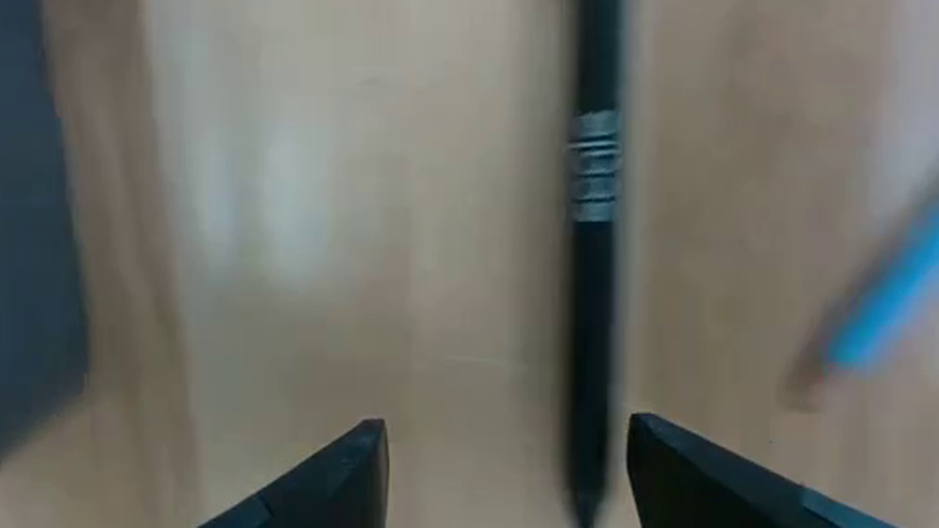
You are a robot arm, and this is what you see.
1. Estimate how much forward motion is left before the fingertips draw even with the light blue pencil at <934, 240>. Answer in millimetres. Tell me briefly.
Still 18 mm.
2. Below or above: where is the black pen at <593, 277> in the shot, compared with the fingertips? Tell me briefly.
The black pen at <593, 277> appears above the fingertips in the shot.
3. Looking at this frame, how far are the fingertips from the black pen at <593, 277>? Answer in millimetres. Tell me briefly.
35 mm away.
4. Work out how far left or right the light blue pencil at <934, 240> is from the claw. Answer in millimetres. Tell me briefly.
Just about 84 mm right.
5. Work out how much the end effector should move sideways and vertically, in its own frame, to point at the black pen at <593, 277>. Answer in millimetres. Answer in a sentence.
It's 17 mm right and 28 mm up in the gripper's frame.
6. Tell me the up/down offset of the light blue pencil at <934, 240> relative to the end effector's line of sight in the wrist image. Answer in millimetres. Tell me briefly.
Looks like 34 mm up.
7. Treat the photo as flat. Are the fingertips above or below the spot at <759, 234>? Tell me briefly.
The fingertips appear below the spot at <759, 234> in the photo.
